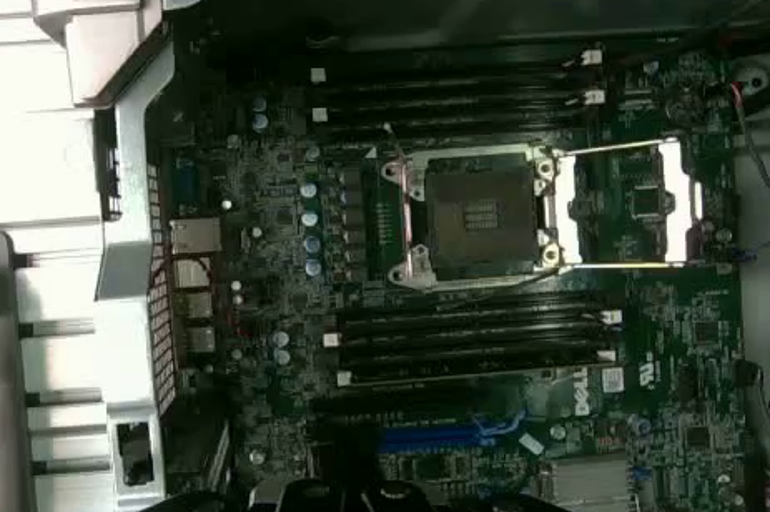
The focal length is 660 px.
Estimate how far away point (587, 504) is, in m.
0.353
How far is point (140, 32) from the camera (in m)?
0.202
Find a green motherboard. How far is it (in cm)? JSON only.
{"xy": [381, 328], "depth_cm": 34.9}
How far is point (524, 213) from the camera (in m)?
0.350
